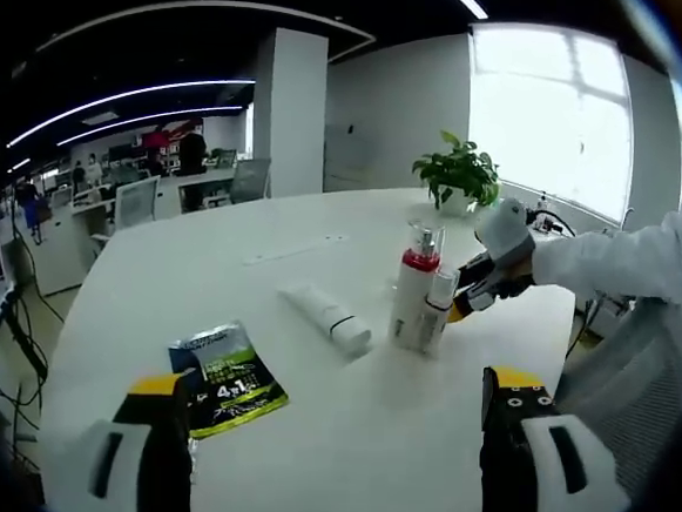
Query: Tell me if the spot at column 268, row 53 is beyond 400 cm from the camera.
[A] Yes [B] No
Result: B
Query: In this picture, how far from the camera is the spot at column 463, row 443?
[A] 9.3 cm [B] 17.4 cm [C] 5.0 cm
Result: B
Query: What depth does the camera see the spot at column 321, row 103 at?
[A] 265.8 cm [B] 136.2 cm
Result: A
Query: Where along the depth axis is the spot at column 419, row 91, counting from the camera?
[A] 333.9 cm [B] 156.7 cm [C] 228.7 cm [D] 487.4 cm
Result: C
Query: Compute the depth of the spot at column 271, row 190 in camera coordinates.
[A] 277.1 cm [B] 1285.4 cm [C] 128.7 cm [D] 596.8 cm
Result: A
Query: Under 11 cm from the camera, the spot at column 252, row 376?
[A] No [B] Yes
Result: A
